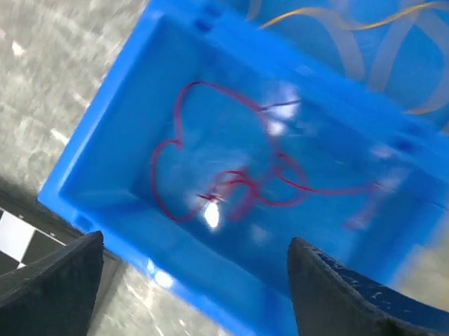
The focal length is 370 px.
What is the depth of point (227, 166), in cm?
32.9
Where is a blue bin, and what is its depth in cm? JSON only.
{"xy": [348, 130], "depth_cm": 22.0}
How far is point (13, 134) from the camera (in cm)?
36.3
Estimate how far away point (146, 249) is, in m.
0.240
